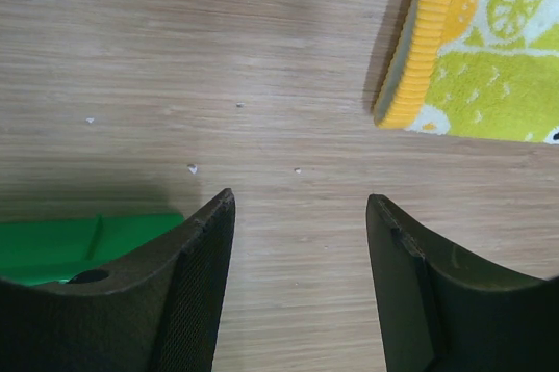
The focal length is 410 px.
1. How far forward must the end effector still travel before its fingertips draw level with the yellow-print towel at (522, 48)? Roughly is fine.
11 centimeters
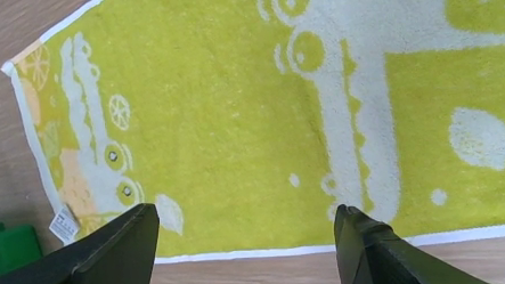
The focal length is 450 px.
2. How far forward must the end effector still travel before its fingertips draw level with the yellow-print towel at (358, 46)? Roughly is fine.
14 centimeters
